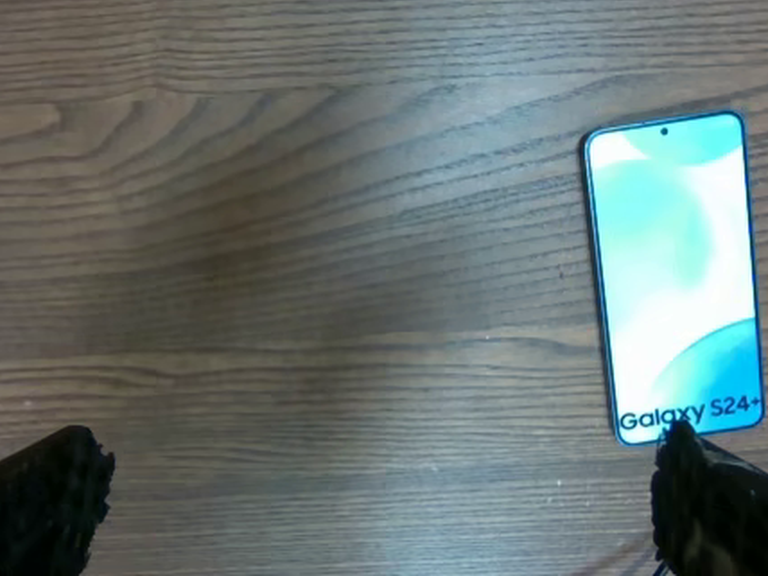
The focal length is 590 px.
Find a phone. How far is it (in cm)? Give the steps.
Location: (666, 165)
Opposite edges: (597, 286), (754, 270)
Span in pixels = sqrt((754 - 597)**2 + (286 - 270)**2) = 158 px
Actual span ~ 7.7 cm
Distance = focal length * actual span / span in pixels = 590 * 7.7 / 158 = 28.8 cm
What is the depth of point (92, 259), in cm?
28.2
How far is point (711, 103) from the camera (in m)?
0.277
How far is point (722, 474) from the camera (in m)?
0.079
